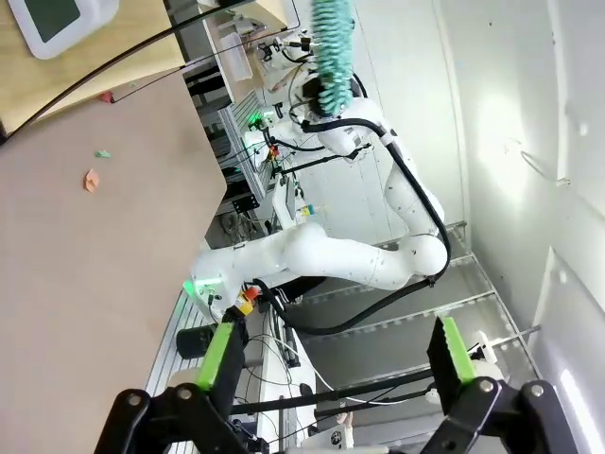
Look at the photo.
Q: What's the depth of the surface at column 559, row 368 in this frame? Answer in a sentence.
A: Along the camera's viewing axis, the surface at column 559, row 368 is 7.3 feet out.
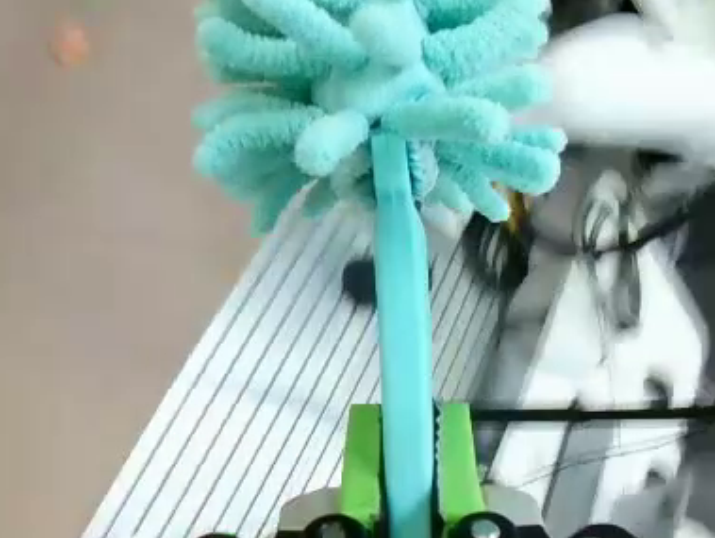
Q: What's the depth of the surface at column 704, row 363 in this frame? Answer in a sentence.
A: Along the camera's viewing axis, the surface at column 704, row 363 is 4.8 feet out.
